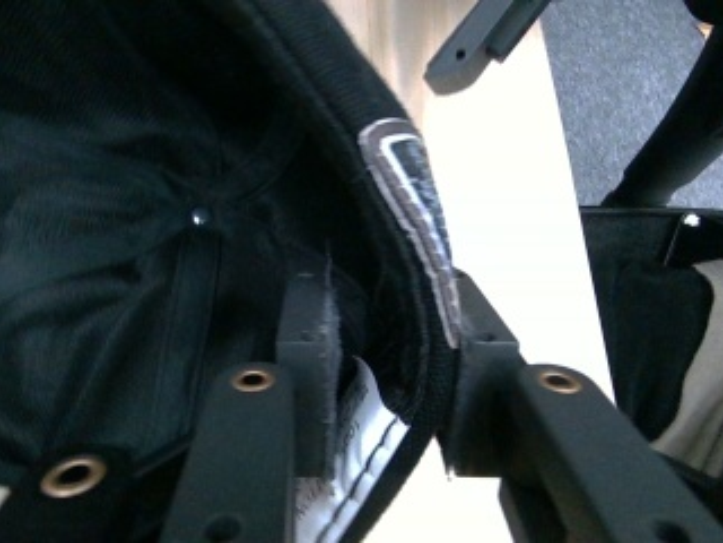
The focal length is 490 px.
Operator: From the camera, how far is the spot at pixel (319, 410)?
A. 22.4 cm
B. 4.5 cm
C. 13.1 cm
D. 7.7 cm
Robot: D.
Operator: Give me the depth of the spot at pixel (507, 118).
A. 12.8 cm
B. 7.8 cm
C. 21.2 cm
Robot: C.
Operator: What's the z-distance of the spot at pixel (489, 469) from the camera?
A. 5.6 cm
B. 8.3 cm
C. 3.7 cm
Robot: B.
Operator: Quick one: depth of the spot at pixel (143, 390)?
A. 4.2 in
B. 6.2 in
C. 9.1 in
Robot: B.
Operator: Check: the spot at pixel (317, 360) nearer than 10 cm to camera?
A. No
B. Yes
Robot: B.
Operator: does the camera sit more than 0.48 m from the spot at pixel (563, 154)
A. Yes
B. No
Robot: B.
